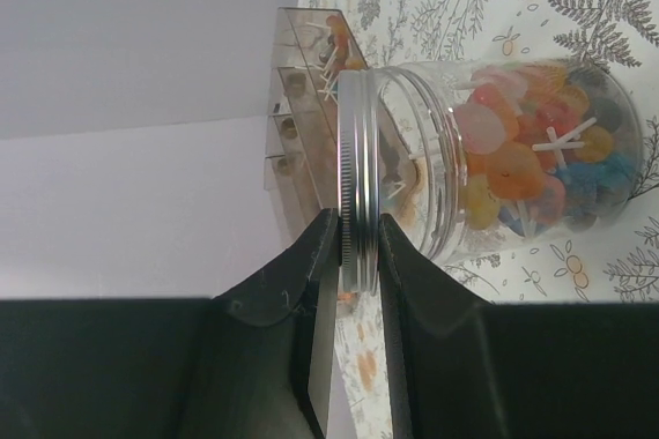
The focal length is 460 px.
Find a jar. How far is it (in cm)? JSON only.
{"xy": [523, 149], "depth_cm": 16.6}
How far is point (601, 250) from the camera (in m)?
0.208
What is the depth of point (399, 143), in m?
0.162
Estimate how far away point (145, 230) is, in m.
0.745
